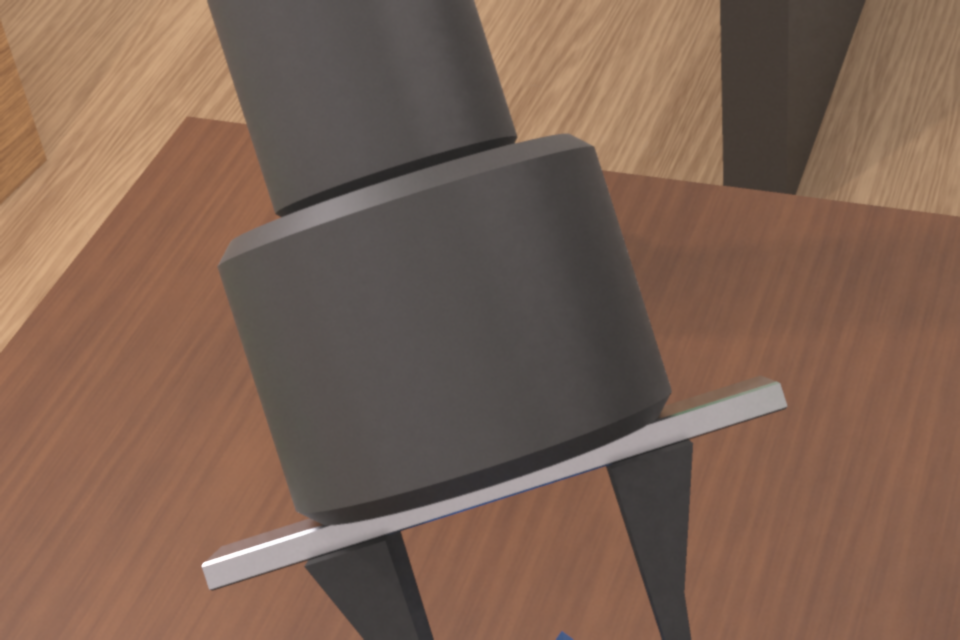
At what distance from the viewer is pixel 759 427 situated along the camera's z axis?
2.526ft

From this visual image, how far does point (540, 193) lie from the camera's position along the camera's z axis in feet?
1.125

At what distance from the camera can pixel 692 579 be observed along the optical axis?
0.711 metres

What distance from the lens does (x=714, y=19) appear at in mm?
2353

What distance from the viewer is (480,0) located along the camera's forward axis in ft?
8.041

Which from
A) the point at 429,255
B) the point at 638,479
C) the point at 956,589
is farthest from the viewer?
the point at 956,589

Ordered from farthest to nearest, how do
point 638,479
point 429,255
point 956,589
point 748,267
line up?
point 748,267 → point 956,589 → point 638,479 → point 429,255

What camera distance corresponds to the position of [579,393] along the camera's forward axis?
340mm

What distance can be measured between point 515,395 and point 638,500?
4.1 cm

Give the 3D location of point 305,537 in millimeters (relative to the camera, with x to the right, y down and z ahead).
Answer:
(-36, 45, 365)

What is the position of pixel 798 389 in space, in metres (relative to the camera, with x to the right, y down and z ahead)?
(0.141, 0.031, 0.785)

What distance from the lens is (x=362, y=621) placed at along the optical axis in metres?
0.360

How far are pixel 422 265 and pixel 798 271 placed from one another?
0.536 meters

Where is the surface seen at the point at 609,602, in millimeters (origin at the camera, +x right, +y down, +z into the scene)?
(52, 112, 707)

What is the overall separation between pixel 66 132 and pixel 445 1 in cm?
203.6

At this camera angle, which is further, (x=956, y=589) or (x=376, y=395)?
(x=956, y=589)

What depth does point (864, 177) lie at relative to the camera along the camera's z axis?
206.8 centimetres

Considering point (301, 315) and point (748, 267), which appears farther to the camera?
point (748, 267)

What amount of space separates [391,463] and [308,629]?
0.390 meters

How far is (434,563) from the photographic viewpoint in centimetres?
73.1

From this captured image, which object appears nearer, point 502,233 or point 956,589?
point 502,233

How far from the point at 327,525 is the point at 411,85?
0.300 ft

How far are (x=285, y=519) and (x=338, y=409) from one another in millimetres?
426
